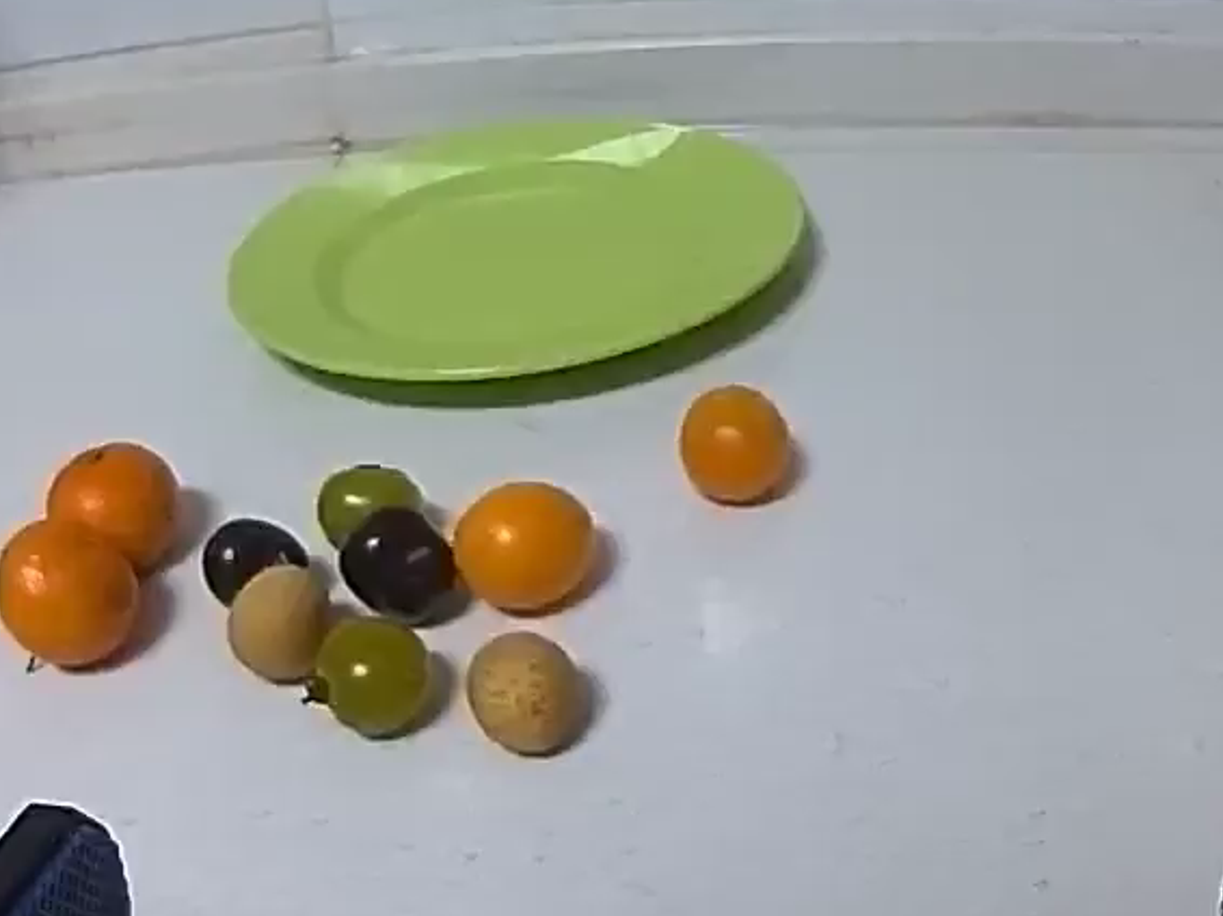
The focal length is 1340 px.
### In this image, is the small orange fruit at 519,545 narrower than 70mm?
yes

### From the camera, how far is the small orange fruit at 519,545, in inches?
roughly 13.1in

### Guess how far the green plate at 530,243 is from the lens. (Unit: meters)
roughly 0.523m

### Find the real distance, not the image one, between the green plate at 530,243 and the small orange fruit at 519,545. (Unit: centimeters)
roughly 21.7cm

